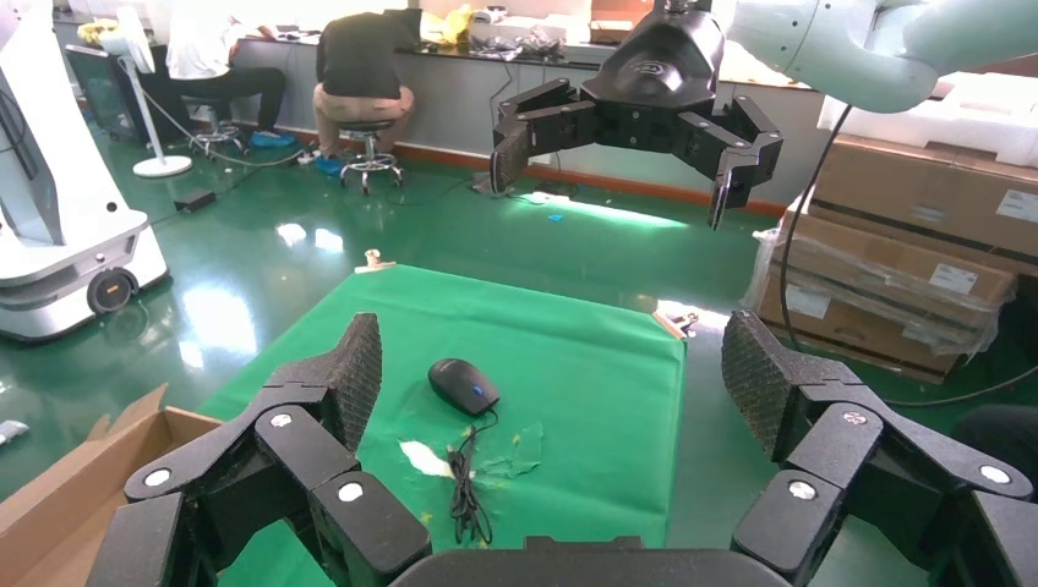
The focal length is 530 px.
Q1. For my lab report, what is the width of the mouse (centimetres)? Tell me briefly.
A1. The real width of the mouse is roughly 5.8 centimetres.

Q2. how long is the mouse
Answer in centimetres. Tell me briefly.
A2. A ruler laid along the mouse would read about 9.4 centimetres.

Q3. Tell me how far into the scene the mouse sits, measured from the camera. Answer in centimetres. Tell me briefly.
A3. The mouse has a depth from the camera of 67.9 centimetres.

